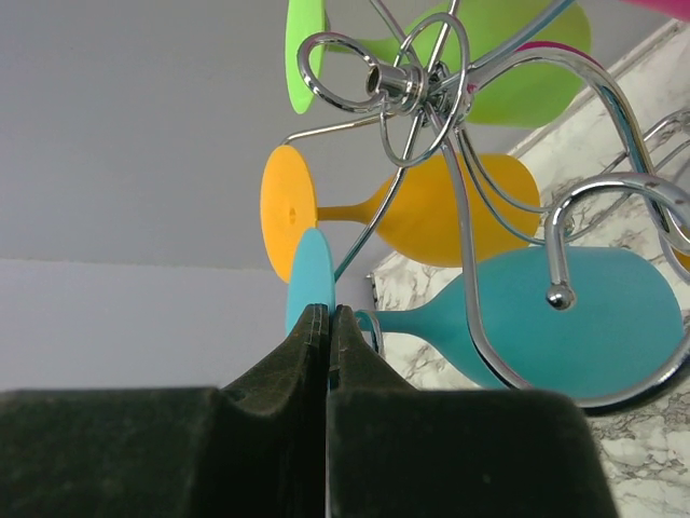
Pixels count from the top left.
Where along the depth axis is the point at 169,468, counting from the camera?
0.030 m
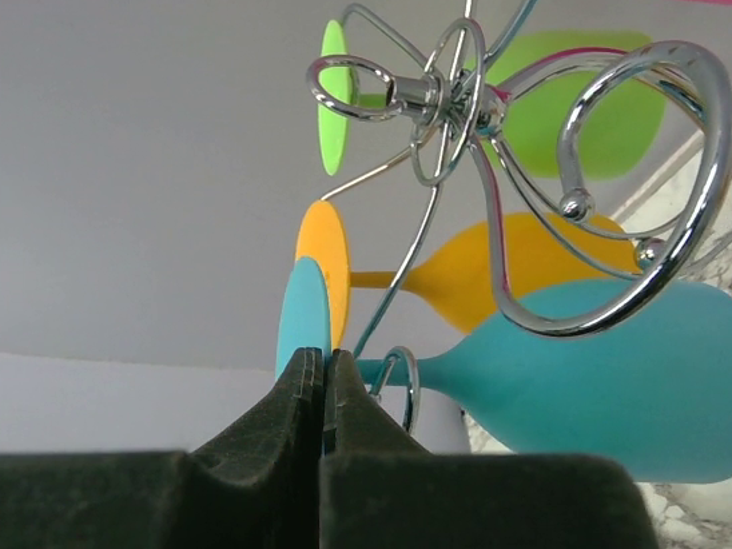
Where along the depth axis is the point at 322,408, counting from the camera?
0.102 m
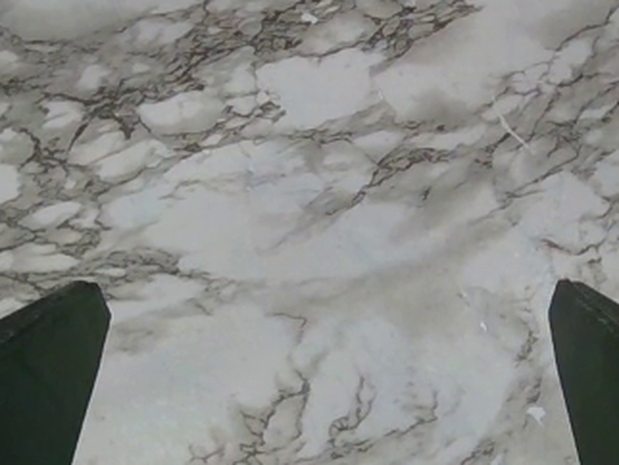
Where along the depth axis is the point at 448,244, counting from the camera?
0.348 m
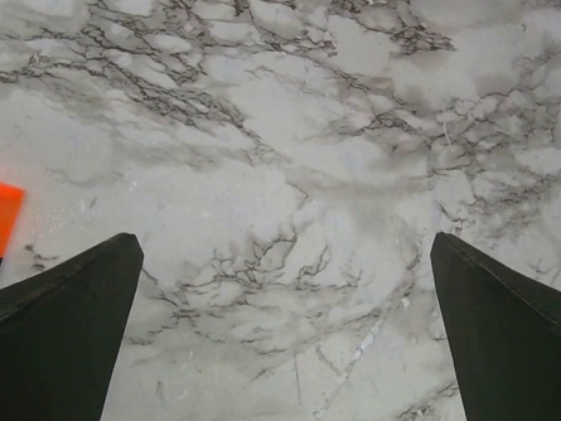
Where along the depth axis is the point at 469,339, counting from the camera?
0.116 m
